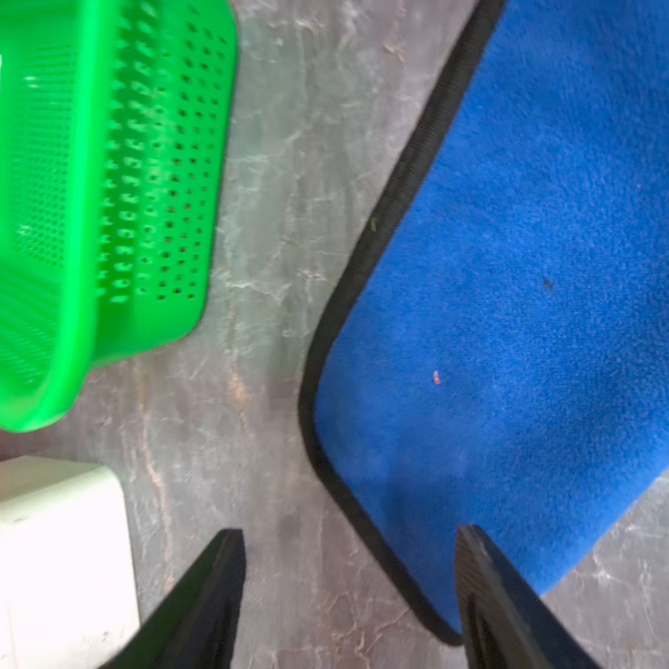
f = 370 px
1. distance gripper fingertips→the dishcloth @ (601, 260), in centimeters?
12.7
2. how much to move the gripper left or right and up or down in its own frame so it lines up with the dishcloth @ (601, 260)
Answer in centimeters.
9.3 right / 4.8 up
